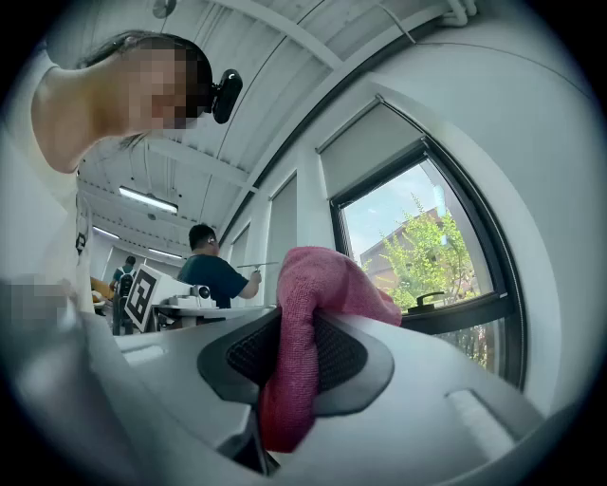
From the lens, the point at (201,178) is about 182 cm away.
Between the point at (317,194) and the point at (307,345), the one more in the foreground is the point at (307,345).
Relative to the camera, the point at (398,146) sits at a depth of 65 cm.
